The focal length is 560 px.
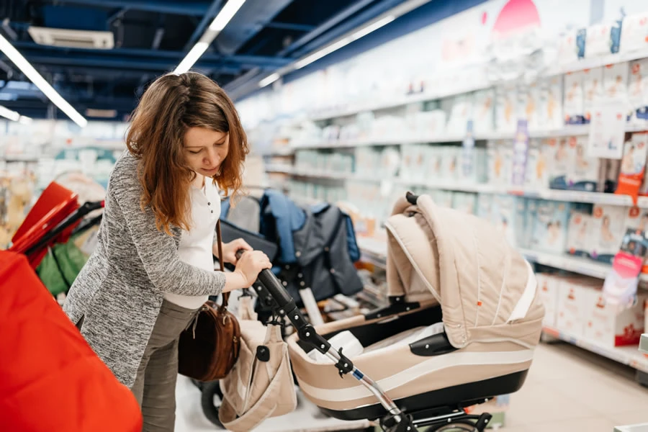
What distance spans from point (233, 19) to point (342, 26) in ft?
5.69

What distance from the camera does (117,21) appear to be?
1202 centimetres

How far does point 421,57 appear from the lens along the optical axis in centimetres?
662

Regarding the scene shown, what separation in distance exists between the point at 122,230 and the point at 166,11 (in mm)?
7650

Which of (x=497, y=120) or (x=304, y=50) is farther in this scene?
(x=304, y=50)

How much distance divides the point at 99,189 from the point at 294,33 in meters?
8.42

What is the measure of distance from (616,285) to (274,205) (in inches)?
85.9

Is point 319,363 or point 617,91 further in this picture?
point 617,91

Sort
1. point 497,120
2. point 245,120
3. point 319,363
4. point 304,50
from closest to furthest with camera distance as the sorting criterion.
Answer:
point 319,363, point 497,120, point 304,50, point 245,120

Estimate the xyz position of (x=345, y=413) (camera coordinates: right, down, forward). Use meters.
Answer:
(0.08, 0.72, 2.05)

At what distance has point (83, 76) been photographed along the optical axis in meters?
18.2

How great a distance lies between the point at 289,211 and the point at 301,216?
0.09m

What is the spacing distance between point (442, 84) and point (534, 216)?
1.60 m

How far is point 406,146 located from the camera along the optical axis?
6.02 m

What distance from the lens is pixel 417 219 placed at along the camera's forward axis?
2.36 m

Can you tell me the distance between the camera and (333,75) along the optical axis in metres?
9.12

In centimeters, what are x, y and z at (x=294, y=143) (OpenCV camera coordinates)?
(-46, -115, 892)

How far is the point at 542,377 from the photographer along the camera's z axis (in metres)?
3.60

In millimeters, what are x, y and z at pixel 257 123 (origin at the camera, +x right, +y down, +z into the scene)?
(-1638, -2276, 13812)

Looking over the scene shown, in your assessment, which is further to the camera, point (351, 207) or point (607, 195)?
point (351, 207)

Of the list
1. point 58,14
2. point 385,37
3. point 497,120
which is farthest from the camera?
point 58,14

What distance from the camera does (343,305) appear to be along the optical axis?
150 inches

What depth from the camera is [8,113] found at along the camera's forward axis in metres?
16.5
